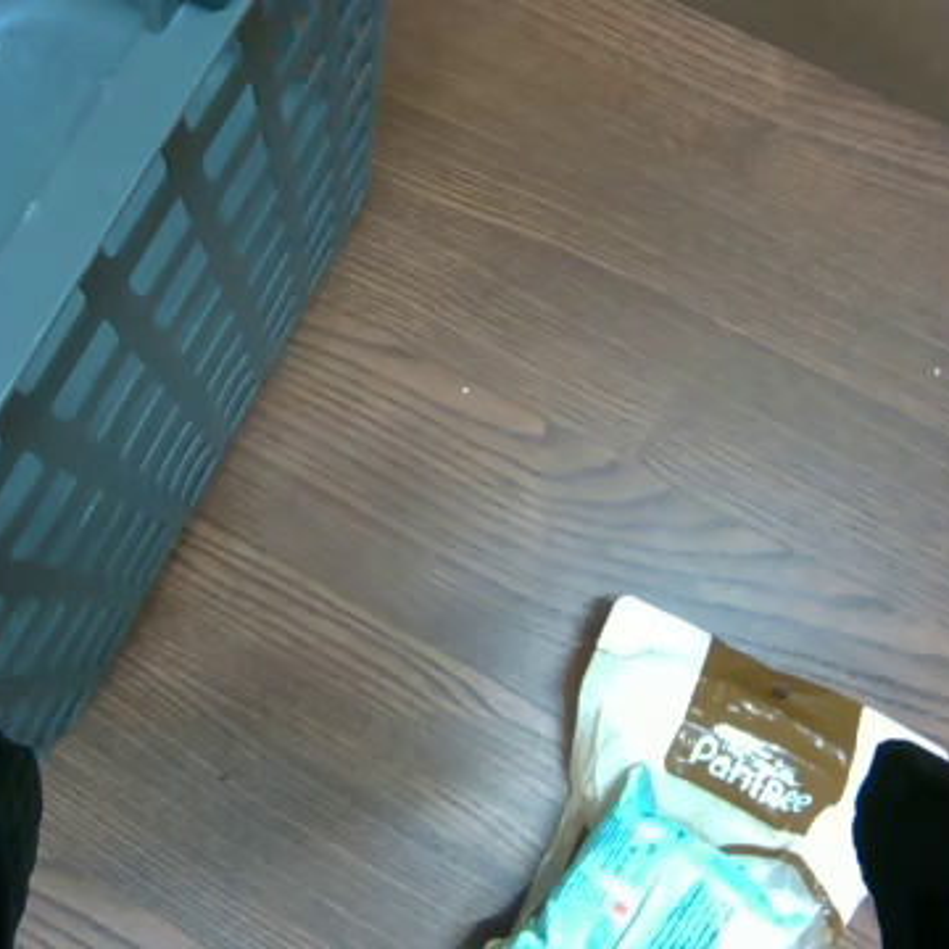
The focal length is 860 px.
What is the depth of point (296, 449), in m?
0.42
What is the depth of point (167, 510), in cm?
33.4
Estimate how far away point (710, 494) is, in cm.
41.8
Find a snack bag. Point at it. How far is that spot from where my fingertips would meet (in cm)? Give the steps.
Where the fingertips would meet: pixel (429, 779), depth ≈ 9.5 cm
Snack bag: pixel (726, 749), depth ≈ 35.1 cm
Forward = object depth − fingertip depth = 35.1 − 9.5 = 25.6 cm
Right of the fingertips ≈ 11.9 cm
Down from the fingertips ≈ 7.9 cm
Distance = √(forward² + right² + down²) = √(25.6² + 11.9² + 7.9²) = 29.3 cm
